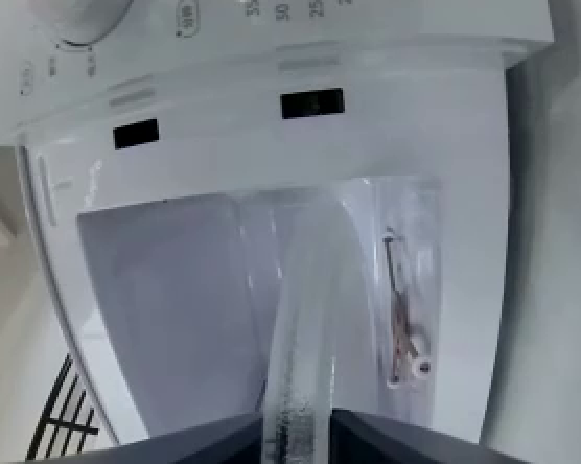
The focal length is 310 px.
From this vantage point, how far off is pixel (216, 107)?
Roughly 13 cm.
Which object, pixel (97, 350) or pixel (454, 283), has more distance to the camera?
The farther one is pixel (97, 350).
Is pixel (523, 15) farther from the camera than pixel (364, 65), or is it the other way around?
The more distant is pixel (364, 65).
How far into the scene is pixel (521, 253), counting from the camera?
13 cm from the camera.
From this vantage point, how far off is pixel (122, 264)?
Roughly 17 cm from the viewpoint.
